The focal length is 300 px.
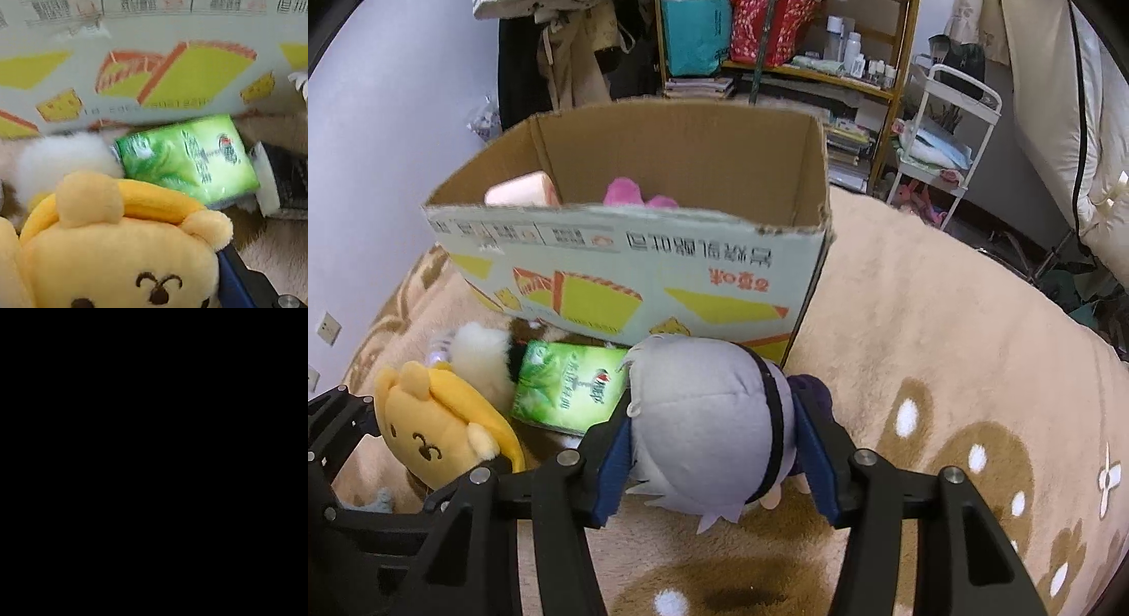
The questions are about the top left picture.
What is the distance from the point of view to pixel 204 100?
0.20 m

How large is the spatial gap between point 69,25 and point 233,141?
114mm

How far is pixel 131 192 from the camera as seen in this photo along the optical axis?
97mm

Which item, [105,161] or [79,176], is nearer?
[79,176]

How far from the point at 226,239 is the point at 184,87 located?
0.11 m

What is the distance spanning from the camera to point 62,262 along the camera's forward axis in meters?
0.08

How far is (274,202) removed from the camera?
0.17m

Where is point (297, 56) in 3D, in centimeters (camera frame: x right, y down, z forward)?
(9.4, -6.3, 17.4)

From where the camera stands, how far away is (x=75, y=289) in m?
0.07

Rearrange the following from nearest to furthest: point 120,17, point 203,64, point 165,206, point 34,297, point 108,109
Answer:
point 34,297 < point 165,206 < point 120,17 < point 203,64 < point 108,109

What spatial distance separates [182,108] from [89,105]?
0.06 m

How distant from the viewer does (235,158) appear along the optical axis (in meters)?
0.17

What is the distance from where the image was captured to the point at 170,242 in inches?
3.61

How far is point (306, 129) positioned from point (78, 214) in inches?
8.12

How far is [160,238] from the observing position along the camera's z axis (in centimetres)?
9.1

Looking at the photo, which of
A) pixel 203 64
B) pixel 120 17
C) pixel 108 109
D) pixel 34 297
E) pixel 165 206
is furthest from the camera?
pixel 108 109

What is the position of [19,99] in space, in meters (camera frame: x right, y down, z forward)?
(-0.079, -0.033, 0.167)

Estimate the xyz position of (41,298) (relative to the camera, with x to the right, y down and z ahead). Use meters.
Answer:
(-0.031, 0.041, 0.074)

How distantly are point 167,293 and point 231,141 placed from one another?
115 millimetres

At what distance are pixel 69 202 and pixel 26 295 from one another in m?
0.03

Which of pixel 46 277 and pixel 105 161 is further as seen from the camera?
pixel 105 161

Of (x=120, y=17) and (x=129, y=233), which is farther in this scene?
(x=120, y=17)

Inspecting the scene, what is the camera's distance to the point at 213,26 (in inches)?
5.77
